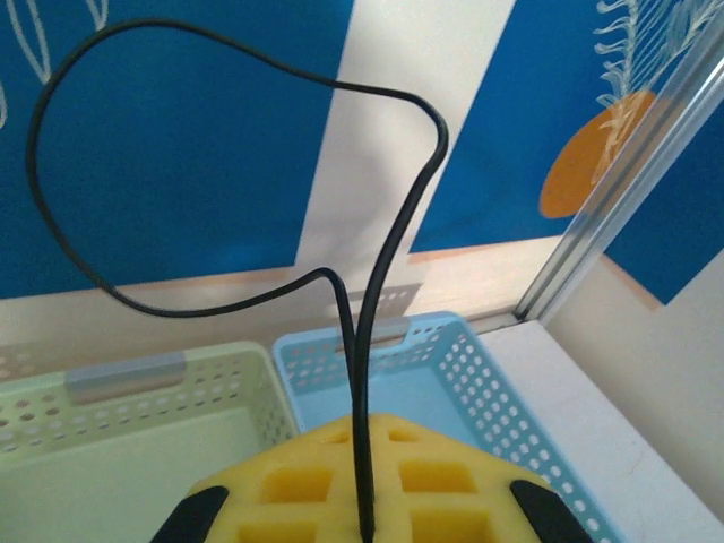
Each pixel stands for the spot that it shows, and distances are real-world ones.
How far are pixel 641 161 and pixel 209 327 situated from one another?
1.633ft

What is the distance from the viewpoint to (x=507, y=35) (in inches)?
12.89

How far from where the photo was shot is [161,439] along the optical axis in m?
0.374

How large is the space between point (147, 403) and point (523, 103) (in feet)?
1.335

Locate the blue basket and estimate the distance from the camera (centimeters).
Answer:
(498, 386), 42.8 centimeters

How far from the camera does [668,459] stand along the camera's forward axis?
0.532 metres

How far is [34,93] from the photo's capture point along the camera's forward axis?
223mm

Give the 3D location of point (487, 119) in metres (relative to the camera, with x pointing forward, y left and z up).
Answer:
(0.377, -0.106, 0.129)

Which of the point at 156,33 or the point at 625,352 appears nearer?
the point at 156,33

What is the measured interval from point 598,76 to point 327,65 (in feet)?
0.892

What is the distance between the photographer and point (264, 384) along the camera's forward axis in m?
0.377

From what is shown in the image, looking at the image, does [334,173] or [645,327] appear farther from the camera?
[645,327]

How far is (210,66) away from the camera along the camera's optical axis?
0.252 metres

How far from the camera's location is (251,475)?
68mm

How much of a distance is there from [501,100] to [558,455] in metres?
0.303

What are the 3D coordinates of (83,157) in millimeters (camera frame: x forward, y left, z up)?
(254, 161, 65)

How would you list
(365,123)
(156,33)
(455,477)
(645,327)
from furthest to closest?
(645,327) → (365,123) → (156,33) → (455,477)

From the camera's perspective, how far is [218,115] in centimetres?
27.3
